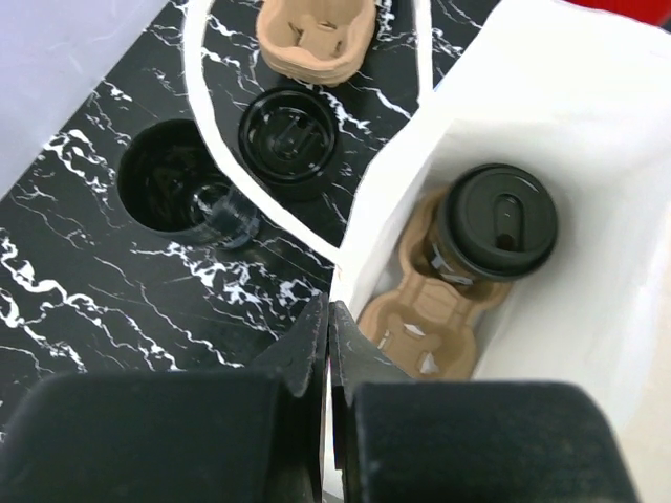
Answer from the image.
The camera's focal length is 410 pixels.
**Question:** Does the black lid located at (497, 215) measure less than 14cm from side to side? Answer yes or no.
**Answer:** yes

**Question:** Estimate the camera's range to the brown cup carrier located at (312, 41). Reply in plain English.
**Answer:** Roughly 42.5cm.

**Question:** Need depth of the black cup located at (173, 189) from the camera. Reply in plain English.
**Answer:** That's 35.9cm.

